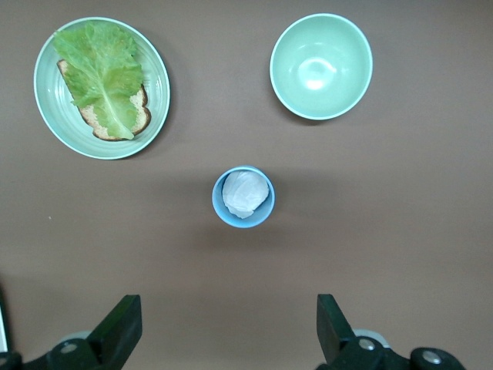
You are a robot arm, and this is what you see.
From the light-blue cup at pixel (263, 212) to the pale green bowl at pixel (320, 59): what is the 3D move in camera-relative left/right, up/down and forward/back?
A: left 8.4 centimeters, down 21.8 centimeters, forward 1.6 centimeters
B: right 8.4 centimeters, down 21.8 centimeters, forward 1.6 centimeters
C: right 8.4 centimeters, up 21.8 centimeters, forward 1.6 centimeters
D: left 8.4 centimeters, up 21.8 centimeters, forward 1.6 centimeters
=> C: right 8.4 centimeters, up 21.8 centimeters, forward 1.6 centimeters
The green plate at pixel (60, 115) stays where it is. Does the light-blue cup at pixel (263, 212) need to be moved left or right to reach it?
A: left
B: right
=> A: left
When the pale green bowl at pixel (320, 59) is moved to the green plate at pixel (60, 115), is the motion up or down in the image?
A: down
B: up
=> A: down
